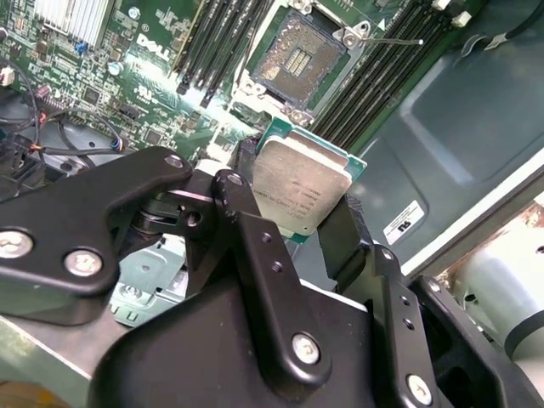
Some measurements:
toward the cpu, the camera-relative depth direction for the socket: closer
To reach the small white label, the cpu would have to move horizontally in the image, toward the right.
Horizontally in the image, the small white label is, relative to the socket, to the right.
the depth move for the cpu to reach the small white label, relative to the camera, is farther
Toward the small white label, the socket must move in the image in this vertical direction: down.
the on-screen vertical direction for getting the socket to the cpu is down
